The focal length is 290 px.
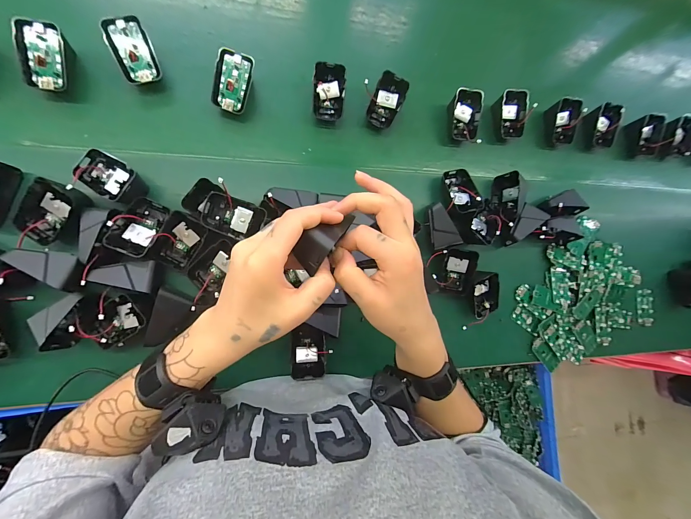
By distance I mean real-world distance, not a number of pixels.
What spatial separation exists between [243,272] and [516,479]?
295 mm

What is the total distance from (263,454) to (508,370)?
0.770 m

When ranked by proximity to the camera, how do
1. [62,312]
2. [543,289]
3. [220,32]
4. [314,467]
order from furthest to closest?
[543,289] → [220,32] → [62,312] → [314,467]

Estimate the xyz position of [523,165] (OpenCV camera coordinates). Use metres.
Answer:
(0.302, -0.161, 0.496)

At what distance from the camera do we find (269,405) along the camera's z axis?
0.297 meters

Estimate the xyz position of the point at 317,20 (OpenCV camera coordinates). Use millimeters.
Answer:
(-40, -349, 425)

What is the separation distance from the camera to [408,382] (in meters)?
0.301

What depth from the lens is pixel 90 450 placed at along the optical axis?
0.815 ft

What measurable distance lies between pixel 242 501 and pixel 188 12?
553mm

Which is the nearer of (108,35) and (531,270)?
(108,35)

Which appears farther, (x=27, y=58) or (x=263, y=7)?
(x=263, y=7)

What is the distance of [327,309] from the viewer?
0.367 m

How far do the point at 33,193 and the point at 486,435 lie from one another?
1.845 ft

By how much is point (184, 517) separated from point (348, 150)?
421mm

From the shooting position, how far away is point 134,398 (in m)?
0.248

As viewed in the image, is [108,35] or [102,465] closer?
[102,465]

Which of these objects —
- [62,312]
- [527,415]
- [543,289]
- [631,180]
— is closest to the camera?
[62,312]

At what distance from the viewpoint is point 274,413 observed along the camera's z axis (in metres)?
0.274

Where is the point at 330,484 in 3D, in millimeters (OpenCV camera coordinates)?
(-10, 152, 197)

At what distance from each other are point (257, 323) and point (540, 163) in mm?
551

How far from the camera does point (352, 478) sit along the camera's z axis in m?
0.200

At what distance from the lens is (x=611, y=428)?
1459mm

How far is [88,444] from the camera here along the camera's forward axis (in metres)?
0.246
